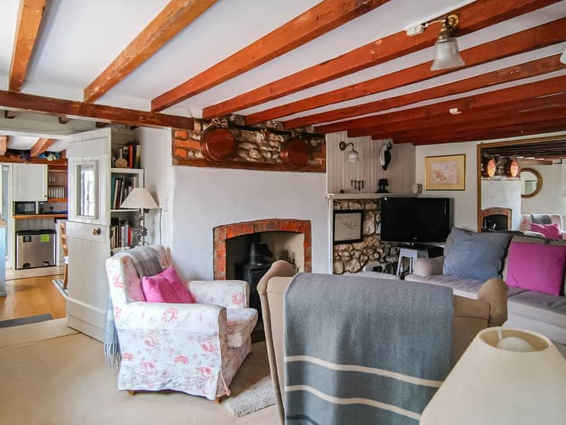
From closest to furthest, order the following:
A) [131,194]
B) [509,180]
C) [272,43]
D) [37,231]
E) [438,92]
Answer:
[272,43], [438,92], [131,194], [509,180], [37,231]

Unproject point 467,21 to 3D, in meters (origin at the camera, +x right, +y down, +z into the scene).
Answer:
(0.79, -0.81, 1.70)

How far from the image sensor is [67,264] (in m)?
5.26

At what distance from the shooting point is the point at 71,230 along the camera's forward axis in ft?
13.5

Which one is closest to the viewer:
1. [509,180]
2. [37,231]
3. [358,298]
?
[358,298]

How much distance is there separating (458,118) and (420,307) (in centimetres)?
307

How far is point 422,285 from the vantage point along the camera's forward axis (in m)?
1.18

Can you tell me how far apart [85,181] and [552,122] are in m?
4.60

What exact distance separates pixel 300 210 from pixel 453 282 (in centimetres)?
171

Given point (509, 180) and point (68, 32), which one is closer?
point (68, 32)

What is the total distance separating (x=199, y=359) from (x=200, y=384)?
0.17 metres

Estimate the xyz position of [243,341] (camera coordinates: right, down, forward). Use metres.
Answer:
(-0.27, 0.89, 2.77)

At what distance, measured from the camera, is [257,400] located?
2.57 m

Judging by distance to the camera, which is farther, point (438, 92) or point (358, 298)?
point (438, 92)

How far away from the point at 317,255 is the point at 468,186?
7.22 feet

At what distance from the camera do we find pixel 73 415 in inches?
95.7

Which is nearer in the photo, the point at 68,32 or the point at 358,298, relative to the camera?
the point at 358,298

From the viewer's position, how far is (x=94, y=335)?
370 cm

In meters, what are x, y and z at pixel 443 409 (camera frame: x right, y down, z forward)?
(0.30, 0.37, 0.75)

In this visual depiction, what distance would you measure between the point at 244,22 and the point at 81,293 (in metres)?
3.19

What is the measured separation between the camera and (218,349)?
2.50 m

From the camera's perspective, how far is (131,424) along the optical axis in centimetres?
233

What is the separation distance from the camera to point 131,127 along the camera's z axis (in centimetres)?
425
